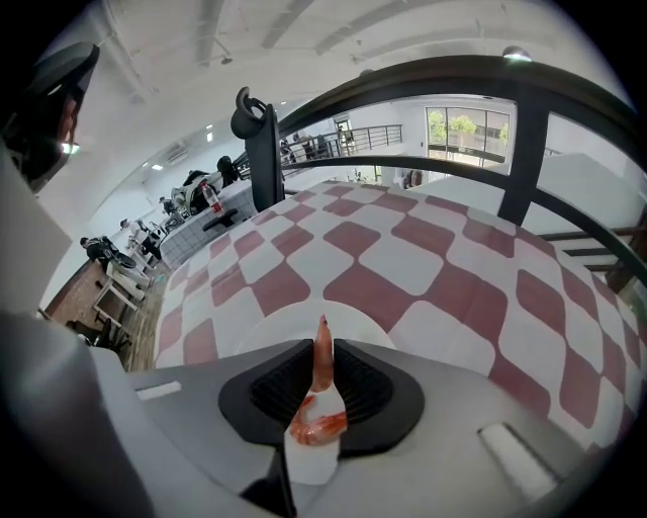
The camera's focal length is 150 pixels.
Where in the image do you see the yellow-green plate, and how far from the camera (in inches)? I don't see a yellow-green plate.
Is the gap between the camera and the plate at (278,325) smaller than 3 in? no
